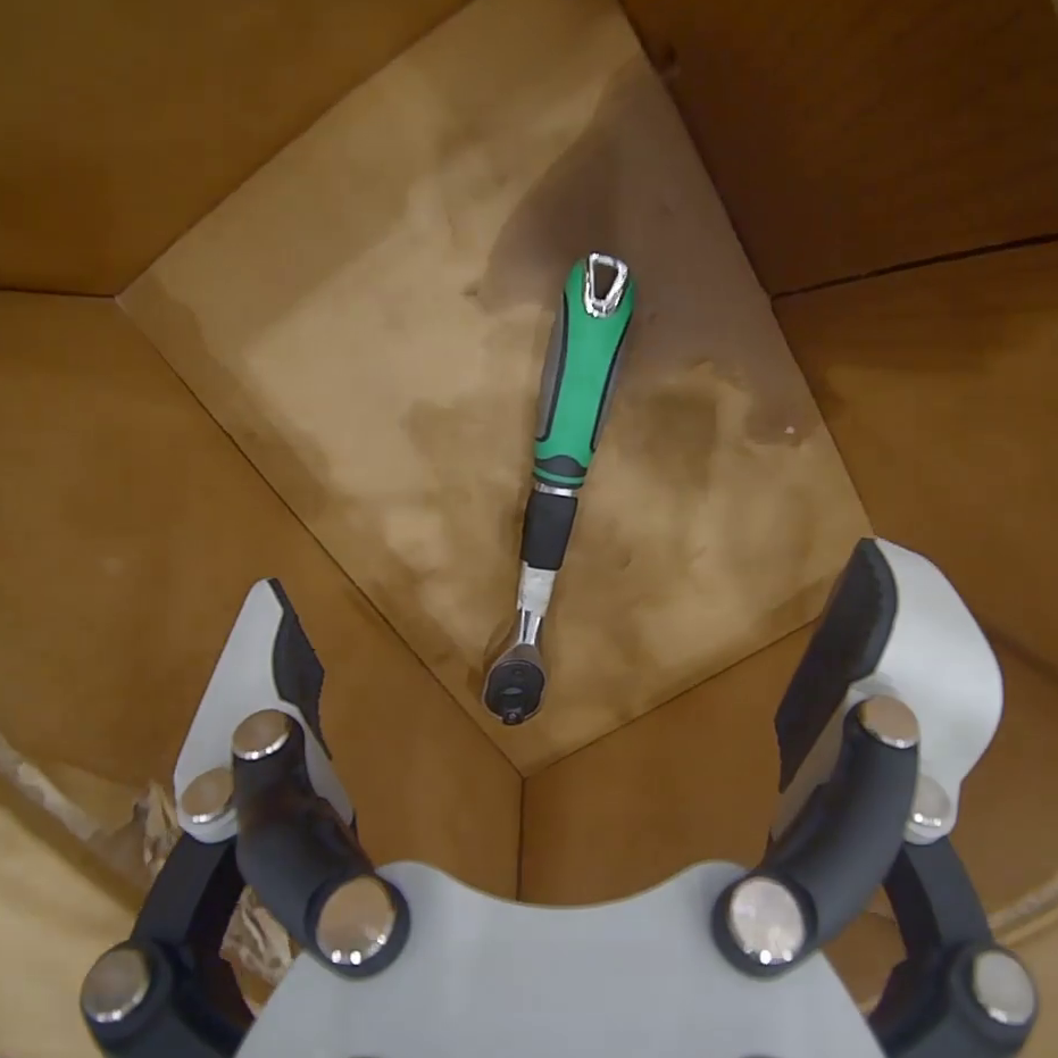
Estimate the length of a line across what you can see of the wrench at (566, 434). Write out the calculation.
True span ≈ 20.1 cm
Endpoints: (500, 718), (608, 255)
Span in the image = √((608 - 500)² + (718 - 255)²) = 475 px
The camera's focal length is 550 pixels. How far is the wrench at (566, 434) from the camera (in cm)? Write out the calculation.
Distance = focal length · true span / span in the image = 550 · 20.1 / 475 = 23.3 cm
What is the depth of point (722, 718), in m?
0.252
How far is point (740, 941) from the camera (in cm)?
5.4
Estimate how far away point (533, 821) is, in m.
0.265
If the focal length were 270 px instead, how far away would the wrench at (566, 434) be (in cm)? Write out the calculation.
Distance = focal length · true span / span in the image = 270 · 20.1 / 475 = 11.4 cm
